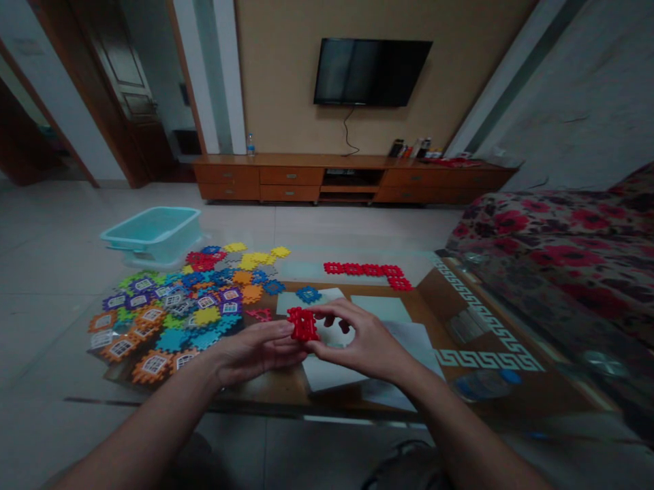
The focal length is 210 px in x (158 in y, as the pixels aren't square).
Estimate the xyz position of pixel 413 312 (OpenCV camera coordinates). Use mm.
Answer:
(347, 372, 984)

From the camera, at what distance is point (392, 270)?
2.192ft

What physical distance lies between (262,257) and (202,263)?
0.18 metres

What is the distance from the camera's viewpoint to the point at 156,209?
54.6 cm

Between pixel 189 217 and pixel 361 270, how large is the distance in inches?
21.96

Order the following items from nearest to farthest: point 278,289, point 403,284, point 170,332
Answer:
point 170,332, point 278,289, point 403,284

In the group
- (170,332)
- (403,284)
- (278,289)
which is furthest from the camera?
(403,284)

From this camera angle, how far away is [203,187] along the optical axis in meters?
1.59

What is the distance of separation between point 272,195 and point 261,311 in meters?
1.56

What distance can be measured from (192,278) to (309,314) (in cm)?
36.7

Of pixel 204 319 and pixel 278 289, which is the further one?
pixel 278 289

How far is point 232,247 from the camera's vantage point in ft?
2.13

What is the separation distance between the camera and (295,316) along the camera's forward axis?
28.1 centimetres

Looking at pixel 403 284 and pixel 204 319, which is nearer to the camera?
pixel 204 319

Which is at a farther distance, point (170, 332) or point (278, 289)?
point (278, 289)

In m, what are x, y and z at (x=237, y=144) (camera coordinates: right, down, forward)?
(-0.762, -1.141, 1.680)

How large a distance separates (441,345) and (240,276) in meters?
0.81

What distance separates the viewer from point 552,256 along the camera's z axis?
960mm

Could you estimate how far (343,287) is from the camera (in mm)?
848

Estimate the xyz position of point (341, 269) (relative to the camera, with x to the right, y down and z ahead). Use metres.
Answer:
(0.038, 0.093, 0.638)

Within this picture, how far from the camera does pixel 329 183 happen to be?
1978mm

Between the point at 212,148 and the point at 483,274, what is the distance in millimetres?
2240

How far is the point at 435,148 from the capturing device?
216.4 centimetres
